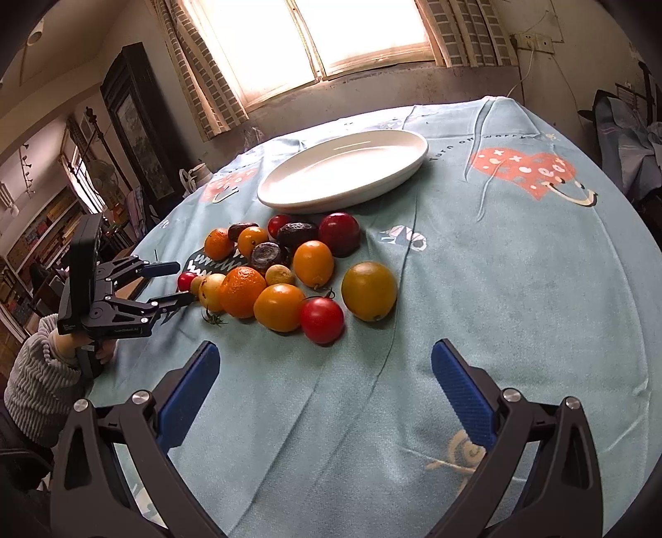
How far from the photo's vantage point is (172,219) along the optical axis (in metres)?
0.528

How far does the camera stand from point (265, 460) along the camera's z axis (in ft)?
0.388

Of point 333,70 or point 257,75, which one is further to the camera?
point 257,75

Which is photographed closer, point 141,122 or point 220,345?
point 220,345

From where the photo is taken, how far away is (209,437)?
0.453ft

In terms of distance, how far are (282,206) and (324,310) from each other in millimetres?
164

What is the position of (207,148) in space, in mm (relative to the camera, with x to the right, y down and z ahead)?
(-807, -815, 1427)

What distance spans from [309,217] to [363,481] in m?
0.269

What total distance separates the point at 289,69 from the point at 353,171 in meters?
1.085

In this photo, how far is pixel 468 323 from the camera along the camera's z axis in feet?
0.446

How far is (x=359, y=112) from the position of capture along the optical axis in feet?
3.408

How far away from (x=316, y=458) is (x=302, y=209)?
244 millimetres

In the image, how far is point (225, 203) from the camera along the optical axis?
0.458 metres

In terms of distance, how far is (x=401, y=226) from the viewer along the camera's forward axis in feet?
0.751

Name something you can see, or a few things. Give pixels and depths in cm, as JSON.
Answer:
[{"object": "yellow-green fruit", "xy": [368, 291], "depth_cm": 15.9}]

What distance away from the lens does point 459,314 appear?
0.144 meters

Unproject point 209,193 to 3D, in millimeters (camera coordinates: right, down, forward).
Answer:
(-277, -180, 534)

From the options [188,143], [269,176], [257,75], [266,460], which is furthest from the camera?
[188,143]
